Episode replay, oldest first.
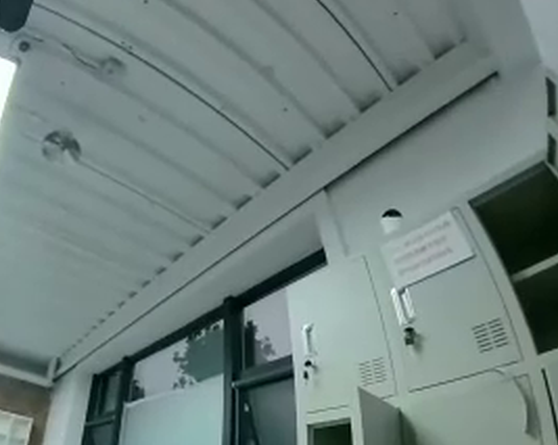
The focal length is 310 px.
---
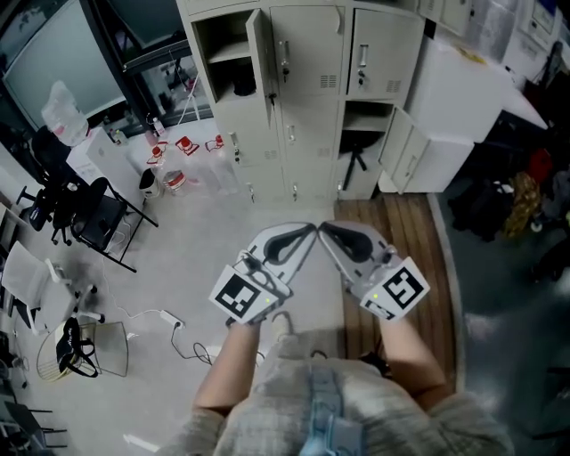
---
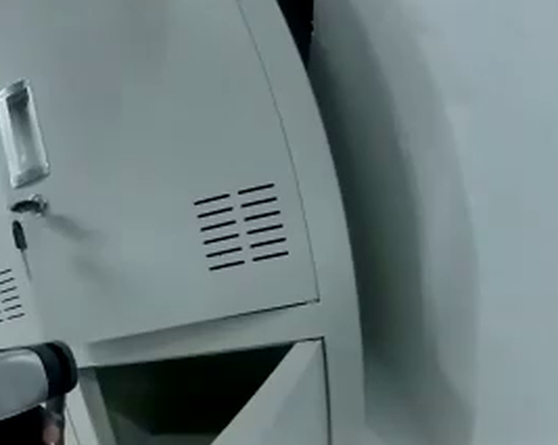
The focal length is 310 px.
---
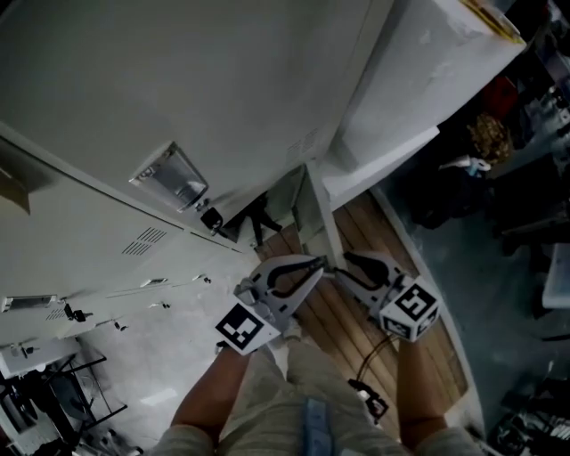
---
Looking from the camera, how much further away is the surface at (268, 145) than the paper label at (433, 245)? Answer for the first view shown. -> 3.3 feet more distance.
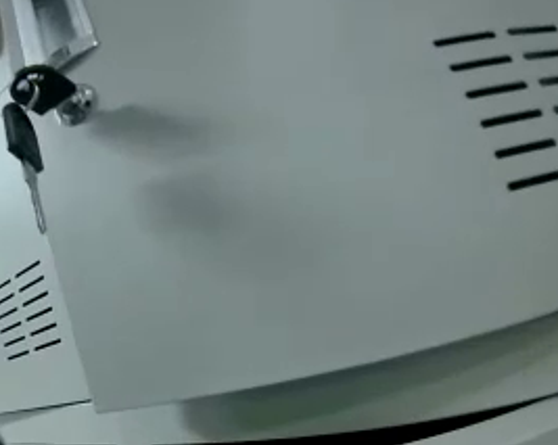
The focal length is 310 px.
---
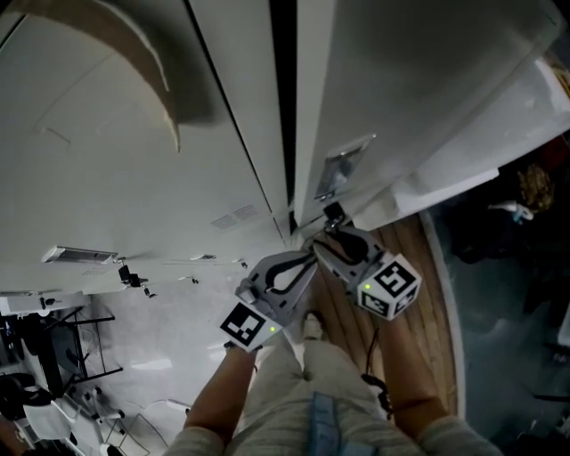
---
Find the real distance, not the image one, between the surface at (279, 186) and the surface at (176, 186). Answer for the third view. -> 0.3 feet
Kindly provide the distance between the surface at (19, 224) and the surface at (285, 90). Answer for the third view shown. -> Looks like 0.9 feet.
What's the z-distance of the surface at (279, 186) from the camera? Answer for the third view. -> The camera is 0.8 feet from the surface at (279, 186).
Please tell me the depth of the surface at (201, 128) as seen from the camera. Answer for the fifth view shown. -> Roughly 0.4 feet.
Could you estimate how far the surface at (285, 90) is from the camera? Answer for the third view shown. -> The depth is 0.9 feet.
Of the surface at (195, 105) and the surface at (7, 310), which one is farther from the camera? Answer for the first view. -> Looks like the surface at (7, 310).
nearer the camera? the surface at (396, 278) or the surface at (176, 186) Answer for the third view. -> the surface at (176, 186)
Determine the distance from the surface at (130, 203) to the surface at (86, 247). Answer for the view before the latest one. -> It's about 0.1 feet.
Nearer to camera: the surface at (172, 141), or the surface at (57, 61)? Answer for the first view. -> the surface at (57, 61)
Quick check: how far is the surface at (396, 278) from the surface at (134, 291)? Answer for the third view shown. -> Straight line: 0.8 feet.
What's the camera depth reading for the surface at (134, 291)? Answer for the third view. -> Estimated at 0.8 feet.
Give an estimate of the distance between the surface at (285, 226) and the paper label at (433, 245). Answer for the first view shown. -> Estimated: 3.8 feet.
